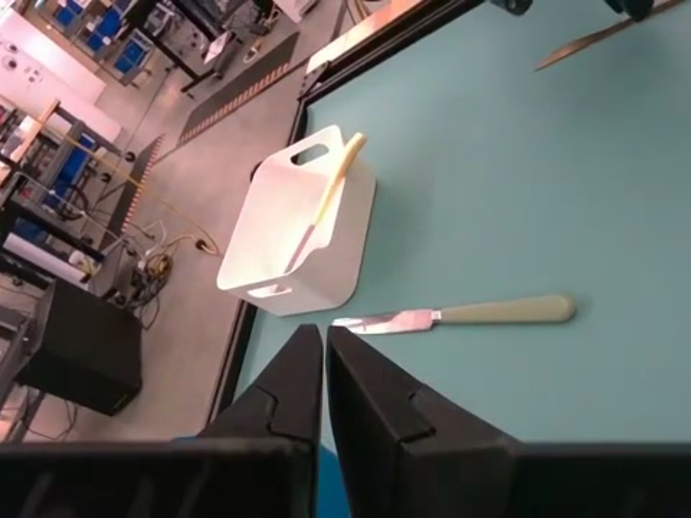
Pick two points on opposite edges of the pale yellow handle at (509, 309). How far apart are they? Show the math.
Physical size ≈ 9.5 cm
Edge pixels: (440, 312), (574, 307)
Size in the image = √((574 − 440)² + (312 − 307)²) = 134 px
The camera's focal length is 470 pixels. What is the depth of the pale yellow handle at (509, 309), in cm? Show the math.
Distance = focal length × physical size ÷ size in the image = 470 × 9.5 ÷ 134 = 33.3 cm
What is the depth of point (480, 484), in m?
0.04
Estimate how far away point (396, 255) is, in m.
0.45
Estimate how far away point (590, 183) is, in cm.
34.9
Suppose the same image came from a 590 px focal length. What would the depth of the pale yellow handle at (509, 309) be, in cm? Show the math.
Distance = focal length × physical size ÷ size in the image = 590 × 9.5 ÷ 134 = 41.8 cm
